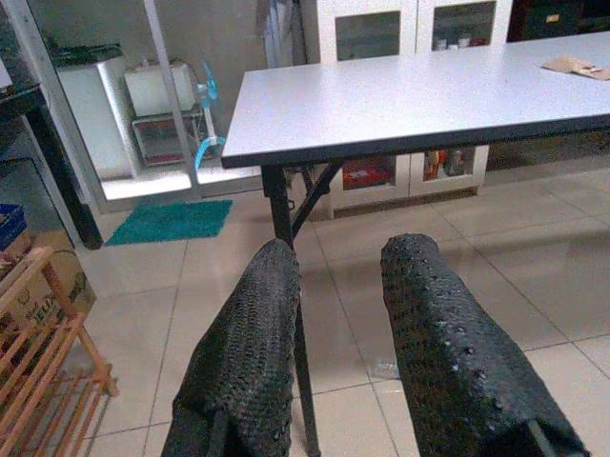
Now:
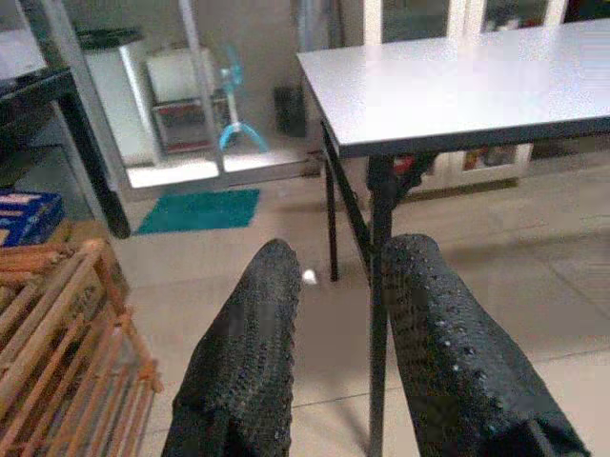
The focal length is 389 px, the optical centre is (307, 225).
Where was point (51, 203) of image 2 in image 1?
[12, 214]
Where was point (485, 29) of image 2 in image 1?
[437, 48]
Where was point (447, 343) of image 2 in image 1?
on the gripper
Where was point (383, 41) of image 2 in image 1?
[339, 59]
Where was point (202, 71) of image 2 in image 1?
[172, 87]
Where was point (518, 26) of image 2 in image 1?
[467, 44]
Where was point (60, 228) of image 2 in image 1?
[21, 239]
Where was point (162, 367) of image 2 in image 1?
[119, 371]
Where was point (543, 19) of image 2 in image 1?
[491, 39]
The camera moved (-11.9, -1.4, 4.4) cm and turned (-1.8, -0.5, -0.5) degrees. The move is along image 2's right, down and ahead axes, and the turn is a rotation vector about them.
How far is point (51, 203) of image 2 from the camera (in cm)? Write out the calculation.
Same point in image 1: (12, 214)
Lens distortion: small
With the camera's turn undone = (12, 214) rotated by (1.8, 0.5, 0.5) degrees = (17, 199)
Shift in x = 17 - 51 = -34 px
Pixels from centre = 17 - 307 = -290 px
Depth = (focal length * move right - pixels from centre * move ahead) / shift = (389 * (-11.9) - (-290) * 4.4) / (-34) = (-4629.1 - (-1276)) / (-34) = -3353.1 / (-34) = 98.6 cm
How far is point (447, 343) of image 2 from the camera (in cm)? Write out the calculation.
Same point in image 1: it moves with the camera, so can't triangulate
Estimated depth ~ 6.3 cm
